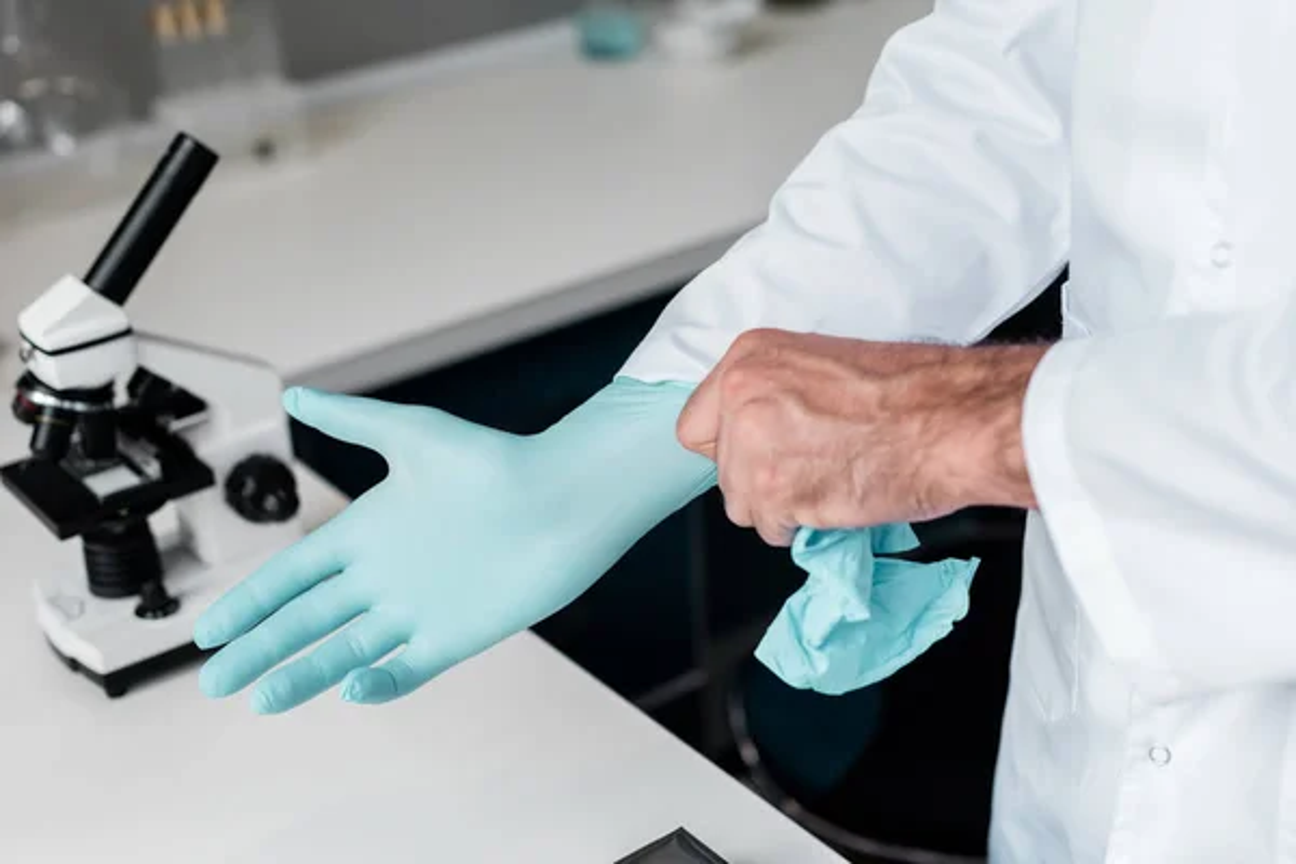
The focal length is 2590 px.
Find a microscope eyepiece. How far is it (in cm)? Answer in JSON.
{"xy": [152, 219], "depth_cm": 123.4}
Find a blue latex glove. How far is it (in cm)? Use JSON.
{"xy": [450, 541], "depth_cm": 115.5}
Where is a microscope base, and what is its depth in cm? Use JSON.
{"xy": [119, 625], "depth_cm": 124.0}
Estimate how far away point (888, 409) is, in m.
1.045
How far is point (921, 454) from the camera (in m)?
1.030
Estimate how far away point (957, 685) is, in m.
1.505
